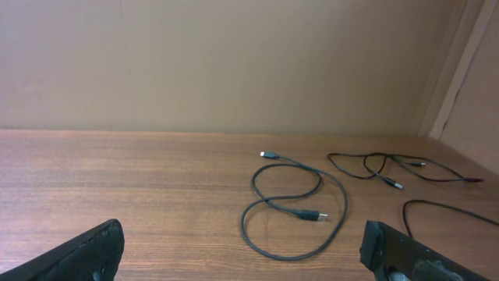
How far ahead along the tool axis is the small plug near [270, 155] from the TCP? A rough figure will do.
Approximately 39 cm.
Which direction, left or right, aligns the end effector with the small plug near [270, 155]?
Easy: right.
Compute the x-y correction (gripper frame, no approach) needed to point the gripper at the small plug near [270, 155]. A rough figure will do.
It's 5 cm to the right and 18 cm down.
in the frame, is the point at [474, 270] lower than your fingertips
Yes.
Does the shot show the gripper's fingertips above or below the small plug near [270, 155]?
The gripper's fingertips appear below the small plug near [270, 155] in the shot.
